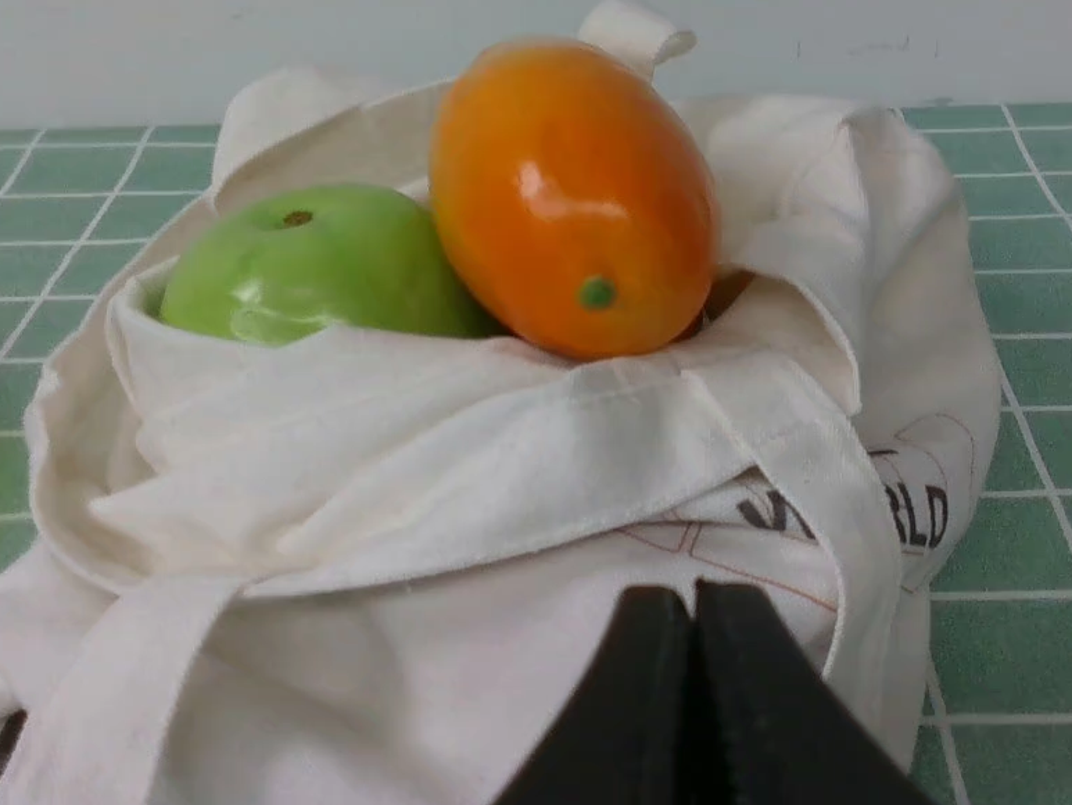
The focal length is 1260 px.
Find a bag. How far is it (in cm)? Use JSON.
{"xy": [362, 483], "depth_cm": 24.3}
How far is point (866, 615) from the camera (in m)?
0.24
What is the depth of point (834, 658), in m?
0.23
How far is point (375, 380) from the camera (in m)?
0.25
